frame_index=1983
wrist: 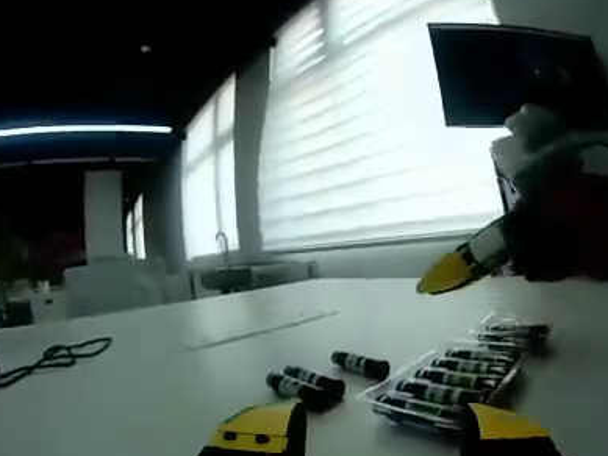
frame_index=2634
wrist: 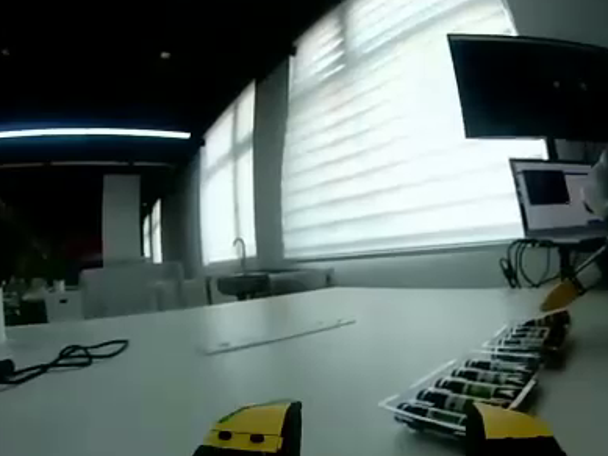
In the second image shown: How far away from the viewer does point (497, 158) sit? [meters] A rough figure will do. 1.1 m
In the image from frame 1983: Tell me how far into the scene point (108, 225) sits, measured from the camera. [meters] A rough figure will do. 4.6 m
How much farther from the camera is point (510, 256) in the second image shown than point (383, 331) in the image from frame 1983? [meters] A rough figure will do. 0.5 m
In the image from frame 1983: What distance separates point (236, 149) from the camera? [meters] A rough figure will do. 2.7 m
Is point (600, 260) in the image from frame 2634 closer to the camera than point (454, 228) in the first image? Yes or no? Yes
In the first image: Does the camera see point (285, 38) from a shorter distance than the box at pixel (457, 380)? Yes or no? No
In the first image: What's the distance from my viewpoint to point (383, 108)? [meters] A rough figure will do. 1.5 m
